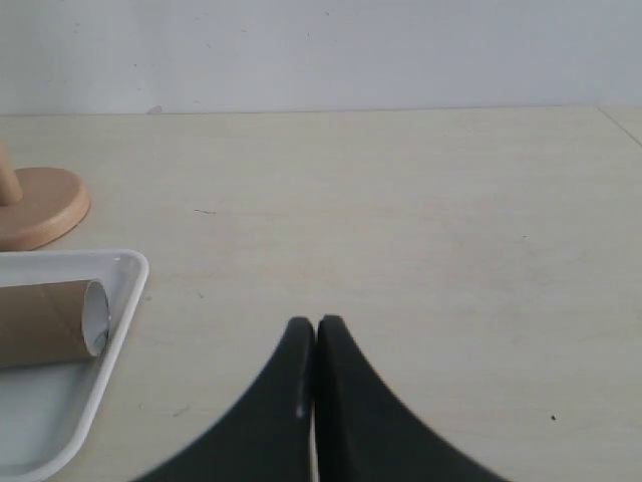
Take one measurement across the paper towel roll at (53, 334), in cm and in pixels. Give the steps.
Actual span ≈ 5.0 cm
Edge pixels: (50, 283), (56, 362)
Span in the image = √((56 - 50)² + (362 - 283)²) = 79 px
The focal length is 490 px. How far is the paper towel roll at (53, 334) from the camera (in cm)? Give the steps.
Distance = focal length × actual span / span in the image = 490 × 5.0 / 79 = 31.0 cm
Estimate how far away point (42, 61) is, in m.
0.632
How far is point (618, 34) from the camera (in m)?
0.617
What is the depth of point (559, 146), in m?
0.579
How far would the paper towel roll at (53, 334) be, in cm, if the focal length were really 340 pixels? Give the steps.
Distance = focal length × actual span / span in the image = 340 × 5.0 / 79 = 21.5 cm
